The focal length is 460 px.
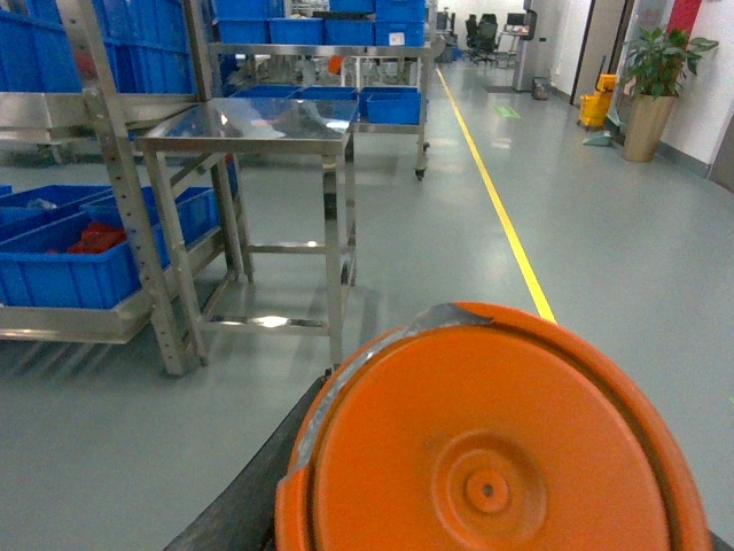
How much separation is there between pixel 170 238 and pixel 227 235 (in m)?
0.629

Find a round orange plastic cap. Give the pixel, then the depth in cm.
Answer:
(486, 443), 7.7 cm

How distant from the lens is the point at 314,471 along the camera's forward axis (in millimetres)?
75

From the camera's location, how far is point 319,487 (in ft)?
0.241

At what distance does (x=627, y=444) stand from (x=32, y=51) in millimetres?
1370

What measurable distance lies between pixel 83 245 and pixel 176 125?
556 millimetres

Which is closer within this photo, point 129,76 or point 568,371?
point 568,371

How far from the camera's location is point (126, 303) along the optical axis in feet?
4.209

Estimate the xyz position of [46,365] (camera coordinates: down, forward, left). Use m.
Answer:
(0.279, 1.612, 1.148)

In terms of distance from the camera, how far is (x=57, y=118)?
3.260ft

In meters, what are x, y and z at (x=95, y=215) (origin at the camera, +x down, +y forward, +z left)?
(-0.253, 1.643, 0.994)

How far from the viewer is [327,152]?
3.873ft

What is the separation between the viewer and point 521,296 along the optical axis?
2047 mm

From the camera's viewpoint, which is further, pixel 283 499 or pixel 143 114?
pixel 143 114

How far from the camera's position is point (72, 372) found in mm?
1584

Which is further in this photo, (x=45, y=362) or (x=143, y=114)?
(x=45, y=362)

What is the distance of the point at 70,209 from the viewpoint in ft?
5.694

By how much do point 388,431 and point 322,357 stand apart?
1.622 m
